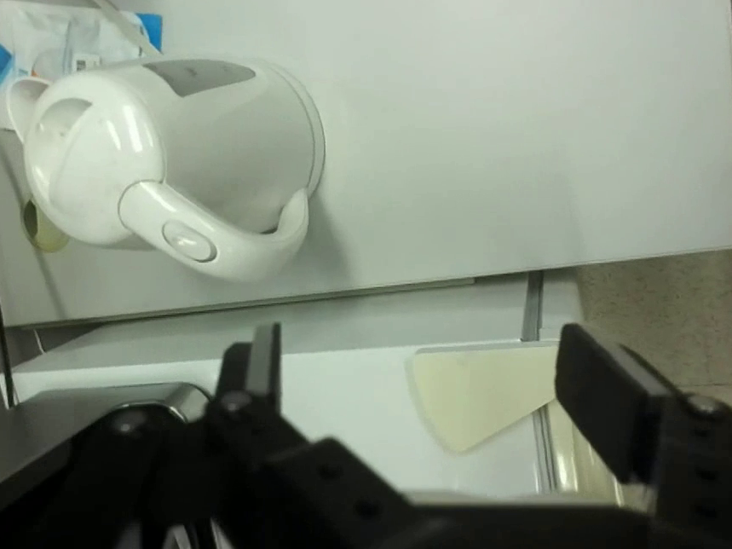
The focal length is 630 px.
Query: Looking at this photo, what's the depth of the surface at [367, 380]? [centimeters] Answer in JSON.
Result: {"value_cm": 45.9}
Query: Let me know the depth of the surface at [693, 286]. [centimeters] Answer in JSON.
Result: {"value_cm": 124.8}
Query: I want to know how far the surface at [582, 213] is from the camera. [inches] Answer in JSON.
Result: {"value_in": 20.9}
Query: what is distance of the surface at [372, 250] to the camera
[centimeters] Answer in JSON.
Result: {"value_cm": 58.7}
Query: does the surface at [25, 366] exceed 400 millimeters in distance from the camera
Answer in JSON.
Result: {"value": true}
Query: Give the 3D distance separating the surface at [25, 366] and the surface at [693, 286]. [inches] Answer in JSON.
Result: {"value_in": 45.6}
